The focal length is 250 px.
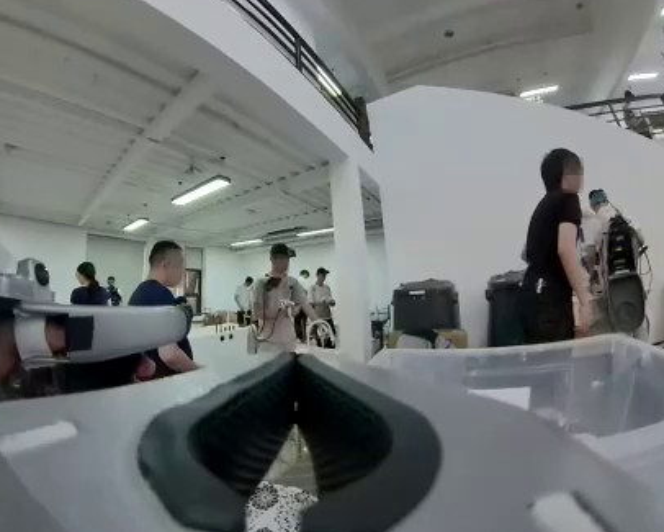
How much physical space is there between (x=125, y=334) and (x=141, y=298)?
114.5cm

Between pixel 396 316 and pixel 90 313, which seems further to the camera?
pixel 396 316

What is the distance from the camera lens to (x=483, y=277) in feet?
8.041

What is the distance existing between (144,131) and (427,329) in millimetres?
2845

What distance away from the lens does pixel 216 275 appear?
5290mm

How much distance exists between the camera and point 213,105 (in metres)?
1.614

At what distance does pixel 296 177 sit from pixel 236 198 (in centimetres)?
114.2

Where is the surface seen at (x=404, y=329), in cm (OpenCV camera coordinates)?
(63.6, 55.8, 215.7)

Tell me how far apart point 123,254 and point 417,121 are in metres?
5.822

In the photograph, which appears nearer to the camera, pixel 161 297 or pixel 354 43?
pixel 161 297

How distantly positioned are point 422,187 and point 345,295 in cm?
160.8

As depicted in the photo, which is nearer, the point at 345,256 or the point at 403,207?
the point at 345,256

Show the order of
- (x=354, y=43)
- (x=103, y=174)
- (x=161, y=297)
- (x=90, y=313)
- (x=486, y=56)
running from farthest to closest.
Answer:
1. (x=486, y=56)
2. (x=354, y=43)
3. (x=103, y=174)
4. (x=161, y=297)
5. (x=90, y=313)

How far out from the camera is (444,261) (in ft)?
8.697

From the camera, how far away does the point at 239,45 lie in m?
1.051

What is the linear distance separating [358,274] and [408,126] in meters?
2.123

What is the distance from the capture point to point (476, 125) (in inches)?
99.78

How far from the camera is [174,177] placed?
8.597 feet

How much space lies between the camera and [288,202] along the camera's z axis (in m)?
4.027

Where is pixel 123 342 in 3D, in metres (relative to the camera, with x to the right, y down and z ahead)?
(-0.115, 0.048, 0.109)

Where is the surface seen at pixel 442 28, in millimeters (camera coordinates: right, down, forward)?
(2556, -4823, 3705)

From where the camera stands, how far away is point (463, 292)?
252.6cm

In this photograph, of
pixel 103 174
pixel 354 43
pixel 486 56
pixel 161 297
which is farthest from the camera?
pixel 486 56
